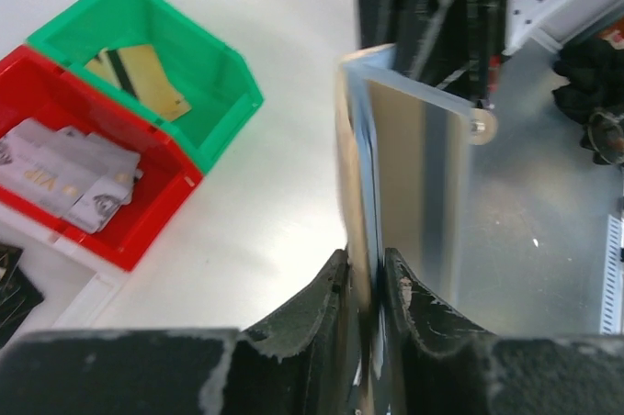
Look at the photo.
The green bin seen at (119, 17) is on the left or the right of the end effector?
left

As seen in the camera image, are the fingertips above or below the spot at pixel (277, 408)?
above

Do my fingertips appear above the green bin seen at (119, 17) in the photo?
no

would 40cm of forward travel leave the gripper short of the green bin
no

